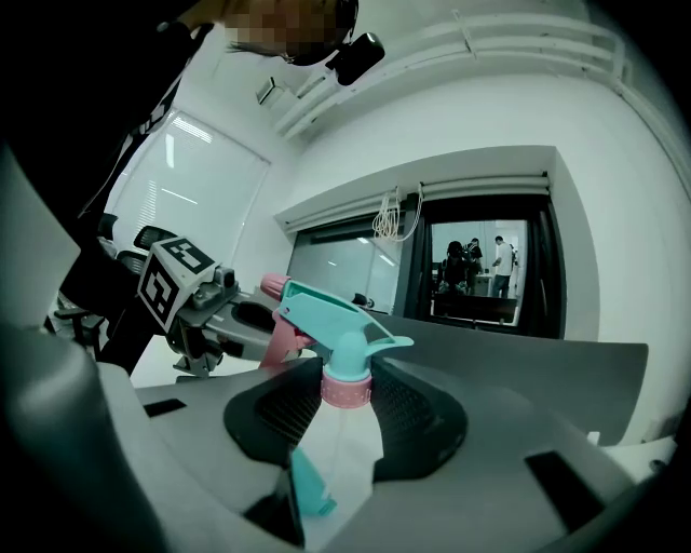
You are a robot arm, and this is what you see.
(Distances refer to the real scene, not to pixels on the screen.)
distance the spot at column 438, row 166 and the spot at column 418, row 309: Approximately 0.786 m.
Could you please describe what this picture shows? A fisheye view from a gripper shows a teal and pink spray bottle held between black ribbed fingers in a white-walled room, with a person leaning in at the upper left and a window in the background.
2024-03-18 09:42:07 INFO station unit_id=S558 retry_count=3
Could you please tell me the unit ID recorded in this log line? The unit ID is S558.
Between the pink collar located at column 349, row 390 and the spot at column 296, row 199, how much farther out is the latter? Just about 1.296 m.
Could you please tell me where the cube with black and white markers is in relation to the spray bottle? To the left of it
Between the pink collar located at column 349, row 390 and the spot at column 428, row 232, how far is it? 1.109 m or so.
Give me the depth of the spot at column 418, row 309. Somewhere near 0.889 m.
